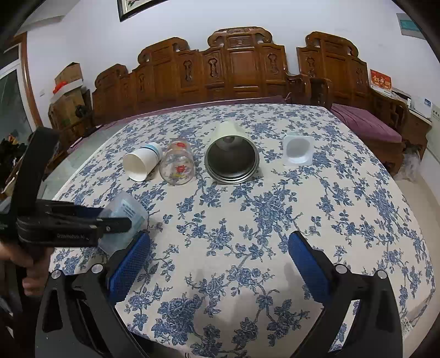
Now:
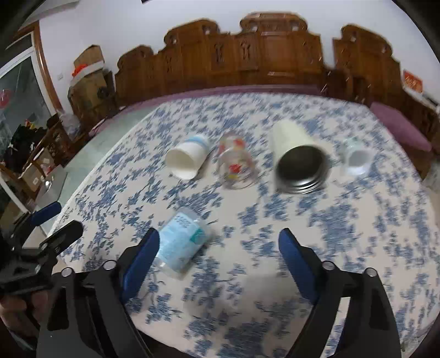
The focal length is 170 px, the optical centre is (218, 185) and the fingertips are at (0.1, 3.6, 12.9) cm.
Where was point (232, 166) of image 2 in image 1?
[178, 167]
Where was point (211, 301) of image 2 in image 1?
[147, 277]
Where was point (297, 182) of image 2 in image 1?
[233, 174]
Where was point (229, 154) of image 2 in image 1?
[169, 154]
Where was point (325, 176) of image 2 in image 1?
[260, 166]
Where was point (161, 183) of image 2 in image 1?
[120, 186]
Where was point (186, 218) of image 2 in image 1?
[131, 207]
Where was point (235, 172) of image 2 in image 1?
[180, 171]
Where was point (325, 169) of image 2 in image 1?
[258, 158]
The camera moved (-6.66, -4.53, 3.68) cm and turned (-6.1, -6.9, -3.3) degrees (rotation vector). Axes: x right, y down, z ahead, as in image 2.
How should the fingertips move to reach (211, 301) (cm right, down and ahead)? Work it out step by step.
In image 1: (147, 277)
Lens distortion: too large to triangulate
Estimated depth ≈ 17.1 cm
Right of the camera ≈ -1.0 cm
Down from the camera ≈ 14.1 cm
From the fingertips = (right, down, depth) − fingertips = (-1.0, 14.1, 17.1) − (0.1, 3.6, 12.9) = (-1.1, 10.5, 4.2) cm
Would the fingertips close on that exact spot? no
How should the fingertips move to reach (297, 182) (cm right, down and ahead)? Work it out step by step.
In image 1: (233, 174)
Lens distortion: too large to triangulate
Estimated depth ≈ 25.8 cm
Right of the camera ≈ 13.0 cm
Down from the camera ≈ -0.5 cm
From the fingertips = (right, down, depth) − fingertips = (13.0, -0.5, 25.8) − (0.1, 3.6, 12.9) = (12.9, -4.1, 12.9) cm
Would the fingertips close on that exact spot? no
